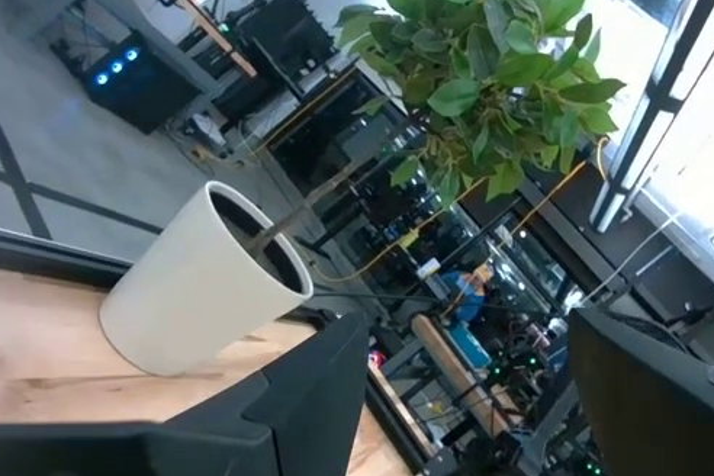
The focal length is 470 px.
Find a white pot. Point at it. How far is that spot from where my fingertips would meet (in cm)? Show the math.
Where the fingertips would meet: at (466, 331), depth ≈ 11.0 cm
White pot: at (202, 279), depth ≈ 37.0 cm
Forward = object depth − fingertip depth = 37.0 − 11.0 = 26.0 cm
Right of the fingertips ≈ -18.4 cm
Down from the fingertips ≈ 0.5 cm
Straight-line distance = √(forward² + right² + down²) = √(26.0² + (-18.4)² + 0.5²) = 31.9 cm
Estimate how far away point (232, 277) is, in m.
0.370
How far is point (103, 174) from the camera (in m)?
2.505
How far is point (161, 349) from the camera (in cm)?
38.7
